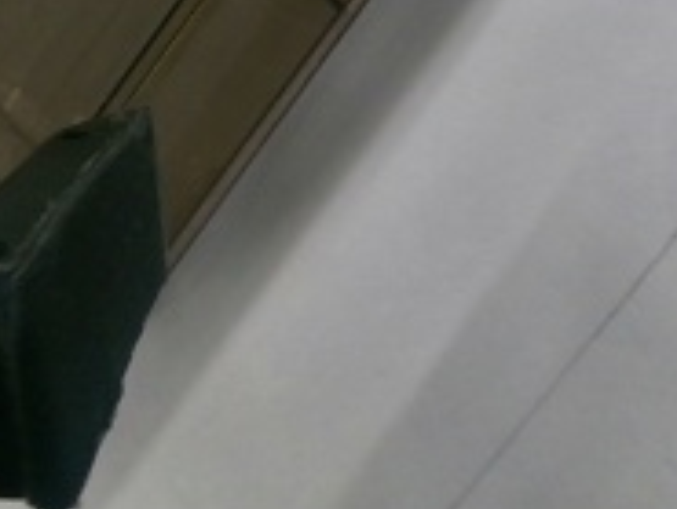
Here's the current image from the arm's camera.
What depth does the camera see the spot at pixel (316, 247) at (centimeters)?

16.0 centimeters

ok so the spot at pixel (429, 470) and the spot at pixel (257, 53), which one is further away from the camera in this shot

the spot at pixel (257, 53)

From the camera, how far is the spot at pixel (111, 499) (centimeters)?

17.0 centimeters

